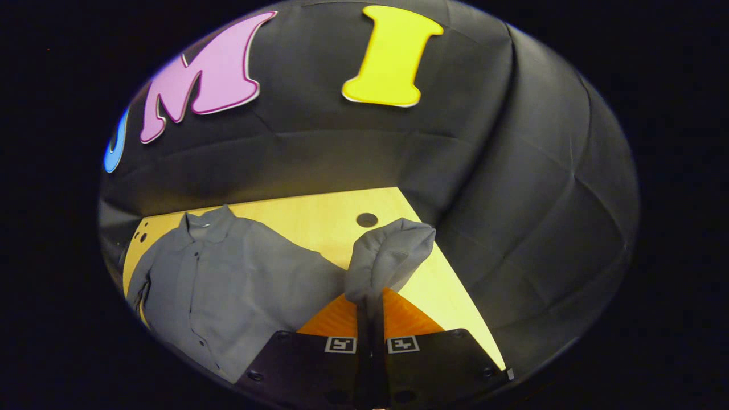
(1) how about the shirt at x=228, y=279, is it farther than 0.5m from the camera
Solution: Nope.
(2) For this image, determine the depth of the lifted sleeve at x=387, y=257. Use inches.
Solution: Roughly 6.1in.
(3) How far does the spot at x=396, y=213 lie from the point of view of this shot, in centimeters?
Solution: The camera is 47.9cm from the spot at x=396, y=213.
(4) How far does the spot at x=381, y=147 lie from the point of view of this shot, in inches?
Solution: About 16.8in from the camera.
